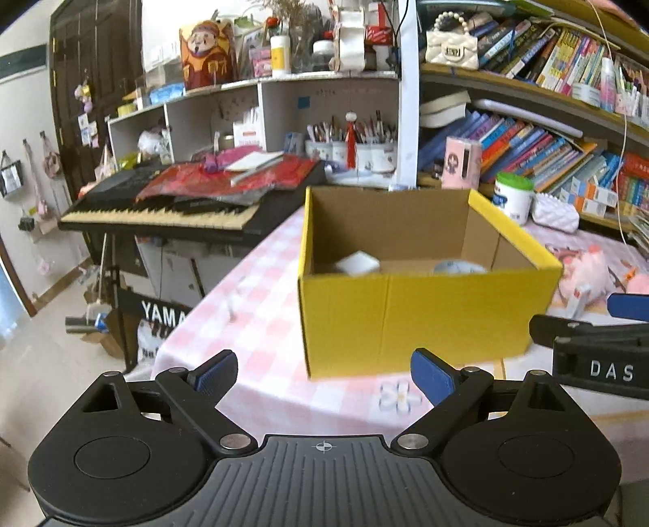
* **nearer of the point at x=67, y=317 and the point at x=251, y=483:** the point at x=251, y=483
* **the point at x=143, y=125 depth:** 1028 millimeters
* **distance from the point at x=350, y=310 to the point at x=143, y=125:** 1348 millimeters
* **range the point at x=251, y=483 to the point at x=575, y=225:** 766 millimeters
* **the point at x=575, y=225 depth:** 512 millimeters
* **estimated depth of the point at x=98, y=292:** 1120 millimeters
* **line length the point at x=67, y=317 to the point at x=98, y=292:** 206 millimeters
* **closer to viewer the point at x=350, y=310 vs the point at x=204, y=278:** the point at x=350, y=310
